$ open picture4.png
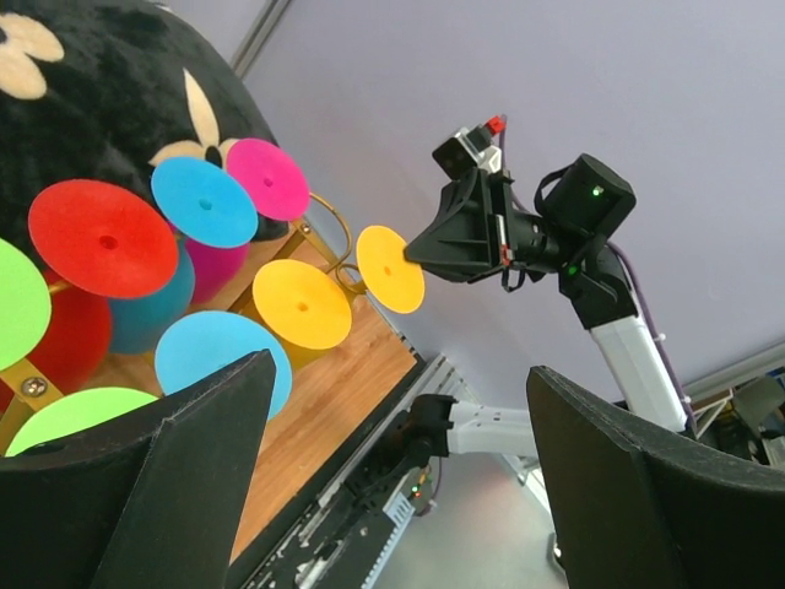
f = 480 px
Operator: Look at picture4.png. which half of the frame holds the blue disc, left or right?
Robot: left
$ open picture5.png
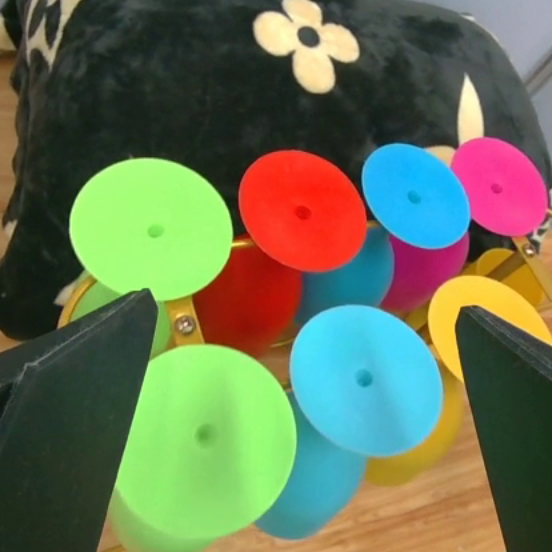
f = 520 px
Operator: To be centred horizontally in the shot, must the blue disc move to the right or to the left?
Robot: left
